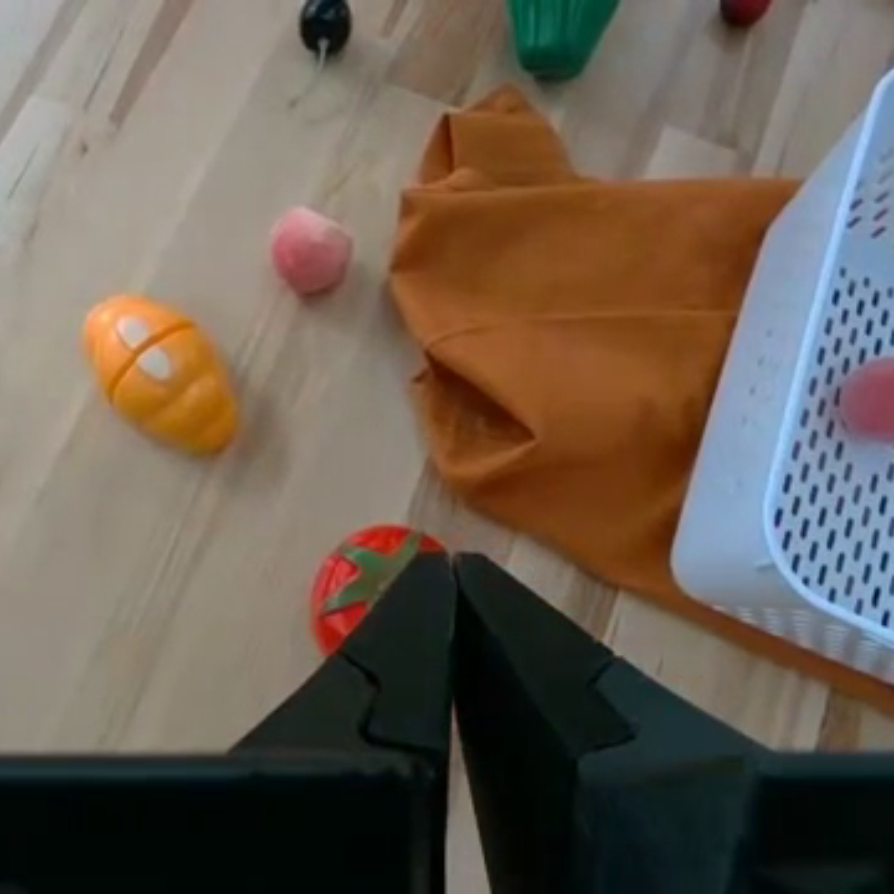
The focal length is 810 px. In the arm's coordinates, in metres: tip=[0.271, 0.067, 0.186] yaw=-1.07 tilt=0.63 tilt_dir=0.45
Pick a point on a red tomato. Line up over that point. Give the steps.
Red tomato: pixel (361, 569)
Going straight down, the gripper lands at: (400, 651)
Gap right in the picture: about -0.014 m
Gap up in the picture: about 0.024 m
Picture right, in the arm's axes = (cos(yaw), sin(yaw)) = (cos(-1.07), sin(-1.07)) = (0.480, -0.877)
Picture up, in the arm's axes = (-sin(yaw), cos(yaw)) = (0.877, 0.480)
Move = gap right * picture right + gap up * picture up = -0.014 * (0.480, -0.877) + 0.024 * (0.877, 0.480) = (0.014, 0.024) m
New position = tip + move = (0.271, 0.067) + (0.014, 0.024) = (0.285, 0.091) m
Length of the move = sqrt(0.014^2 + 0.024^2) = 0.028 m
Lined up already (within 0.02 m)? 0.028 >= 0.02, so no
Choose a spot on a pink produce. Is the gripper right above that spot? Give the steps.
Pink produce: pixel (890, 406)
Going straight down, the gripper lands at: (400, 651)
Gap right in the picture: about 0.184 m
Gap up in the picture: about 0.088 m
Picture right, in the arm's axes = (cos(yaw), sin(yaw)) = (cos(-1.07), sin(-1.07)) = (0.480, -0.877)
Picture up, in the arm's axes = (-sin(yaw), cos(yaw)) = (0.877, 0.480)
Move = gap right * picture right + gap up * picture up = 0.184 * (0.480, -0.877) + 0.088 * (0.877, 0.480) = (0.165, -0.119) m
New position = tip + move = (0.271, 0.067) + (0.165, -0.119) = (0.436, -0.052) m
Length of the move = sqrt(0.165^2 + (-0.119)^2) = 0.203 m
Lined up (within 0.02 m)? 0.203 >= 0.02, so no
